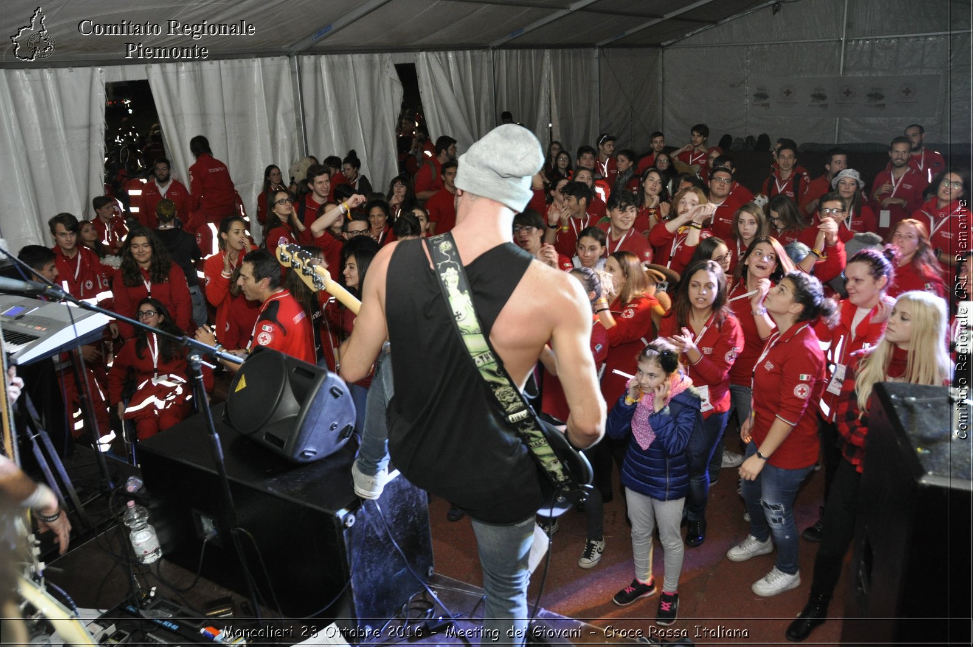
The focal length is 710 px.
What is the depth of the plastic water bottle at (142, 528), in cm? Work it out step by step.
Opposite edges: (131, 500), (152, 563)
True size: about 28.3 cm
Size in pixels = sqrt((152 - 131)^2 + (563 - 500)^2) = 66 px
Distance = focal length * true size / size in pixels = 710 * 28.3 / 66 = 304.4 cm
